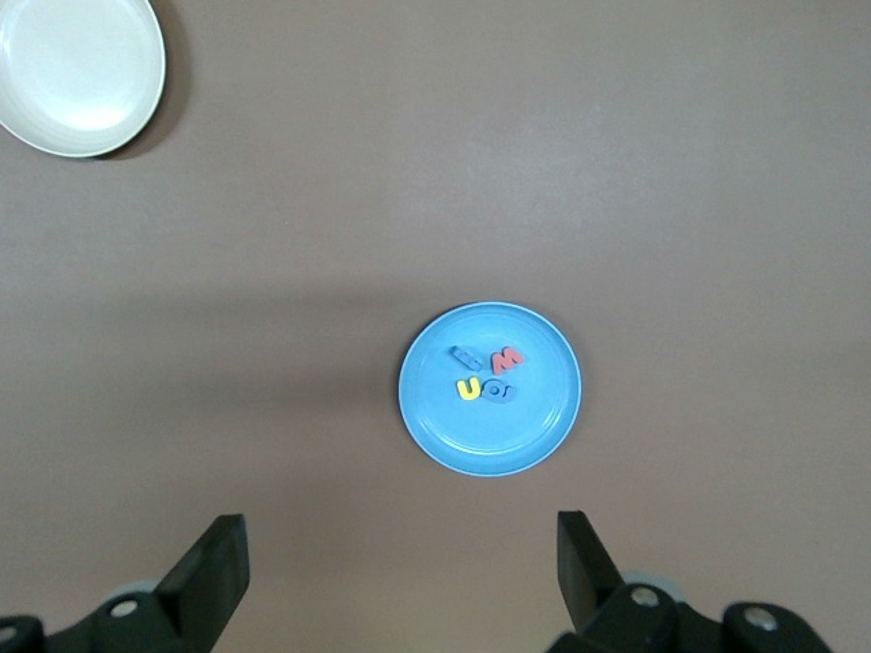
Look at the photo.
With respect to the fingers, the blue plate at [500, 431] is located on the right.
The approach-axis offset between the TCP and the blue plate is 42.4 centimeters.
